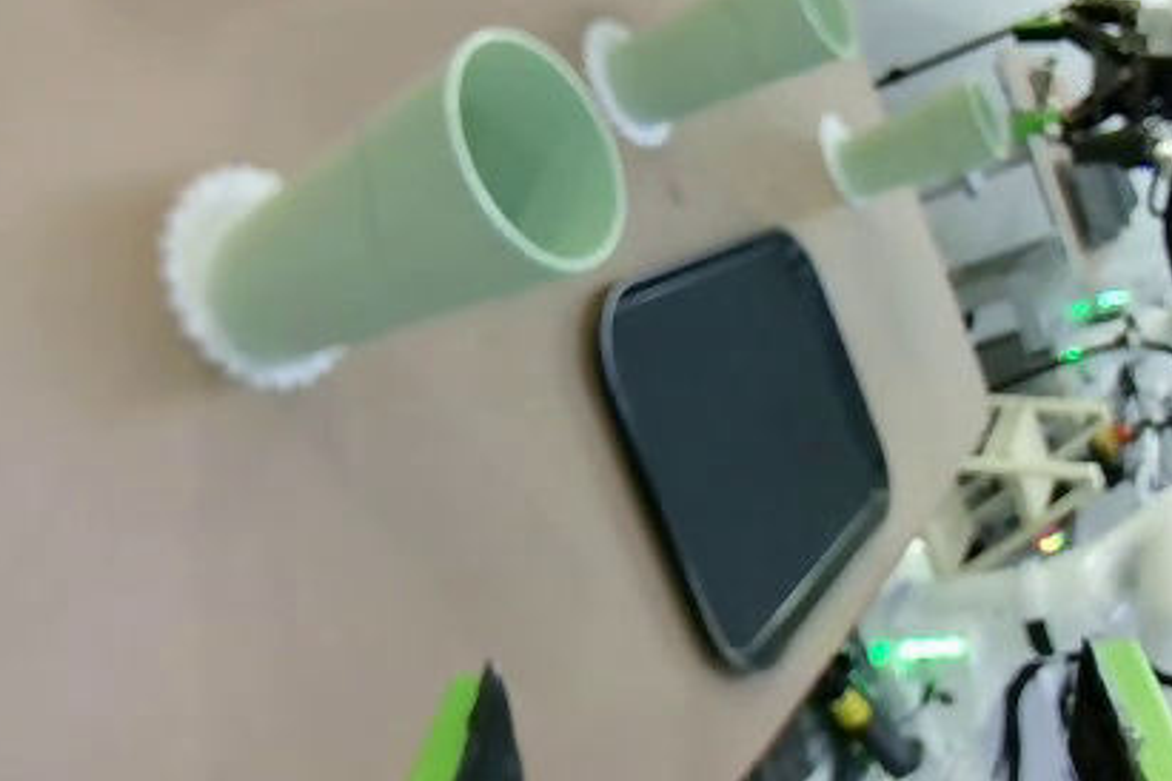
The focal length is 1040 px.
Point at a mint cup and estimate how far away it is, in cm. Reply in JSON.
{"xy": [474, 192], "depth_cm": 30.9}
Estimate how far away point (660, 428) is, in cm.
63.7
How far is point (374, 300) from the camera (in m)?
0.361
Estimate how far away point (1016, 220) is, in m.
2.860
